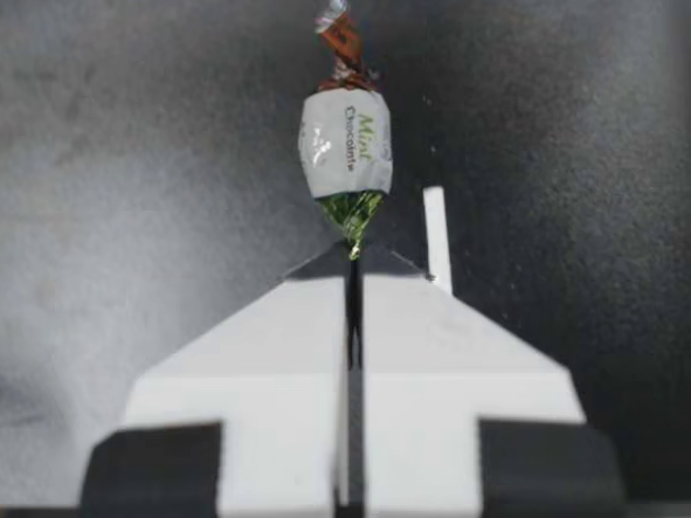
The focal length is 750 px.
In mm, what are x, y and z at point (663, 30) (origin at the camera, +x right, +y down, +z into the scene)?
(160, -115, 376)

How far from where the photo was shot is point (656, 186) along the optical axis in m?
0.353

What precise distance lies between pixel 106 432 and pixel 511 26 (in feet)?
0.936

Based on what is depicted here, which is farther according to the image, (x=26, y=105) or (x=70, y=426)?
(x=26, y=105)

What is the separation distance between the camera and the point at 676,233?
1.133 feet

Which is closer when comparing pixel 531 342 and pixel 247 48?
pixel 531 342

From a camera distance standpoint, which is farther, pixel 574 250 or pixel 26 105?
pixel 26 105

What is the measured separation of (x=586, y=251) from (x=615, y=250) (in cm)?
1.3

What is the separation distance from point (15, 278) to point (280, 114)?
0.523 ft

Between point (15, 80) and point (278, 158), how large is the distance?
15.9cm

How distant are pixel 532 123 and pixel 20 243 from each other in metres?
0.267

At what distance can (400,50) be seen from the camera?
389 millimetres

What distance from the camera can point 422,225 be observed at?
36.0cm

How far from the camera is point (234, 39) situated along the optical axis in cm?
40.3

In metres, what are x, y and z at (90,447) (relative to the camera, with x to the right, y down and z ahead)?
(-0.121, 0.089, 0.351)

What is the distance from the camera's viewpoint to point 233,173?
0.381 meters

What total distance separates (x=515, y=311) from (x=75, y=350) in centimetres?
21.3

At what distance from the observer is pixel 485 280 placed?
349mm

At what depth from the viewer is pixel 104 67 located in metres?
0.408

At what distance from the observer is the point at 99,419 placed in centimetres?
35.4

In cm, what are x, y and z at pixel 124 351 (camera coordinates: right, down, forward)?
(-10.8, 4.5, 36.2)
